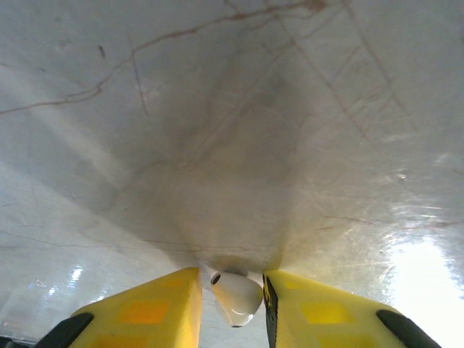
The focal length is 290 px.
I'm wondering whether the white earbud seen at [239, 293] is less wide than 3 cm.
yes

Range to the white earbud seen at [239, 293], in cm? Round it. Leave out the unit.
8

